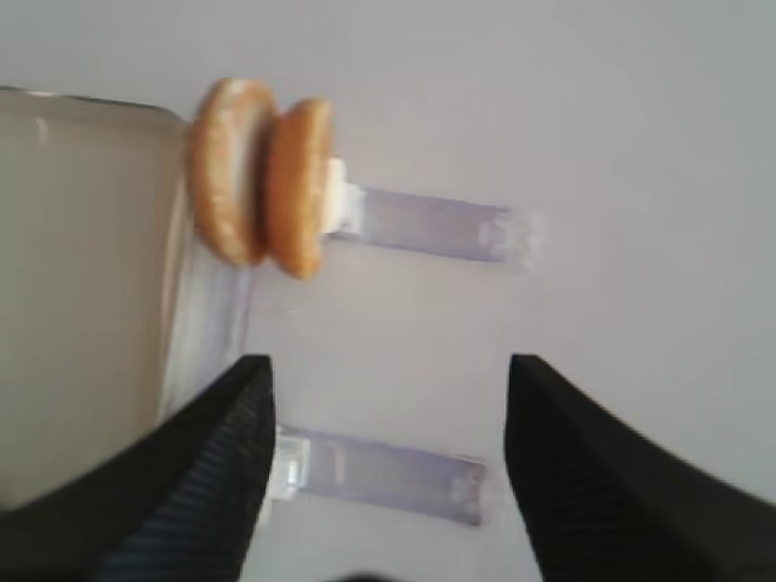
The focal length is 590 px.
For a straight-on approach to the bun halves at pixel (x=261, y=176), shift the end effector 6 cm to the left and 1 cm up.
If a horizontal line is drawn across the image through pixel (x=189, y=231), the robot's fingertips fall below it.
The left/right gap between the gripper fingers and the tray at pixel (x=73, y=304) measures 19 cm to the left.
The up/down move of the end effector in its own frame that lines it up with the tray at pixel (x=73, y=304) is 8 cm down.
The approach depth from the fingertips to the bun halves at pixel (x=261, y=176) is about 18 cm.
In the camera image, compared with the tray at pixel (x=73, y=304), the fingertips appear lower.
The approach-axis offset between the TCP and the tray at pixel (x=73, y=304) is 22 cm.
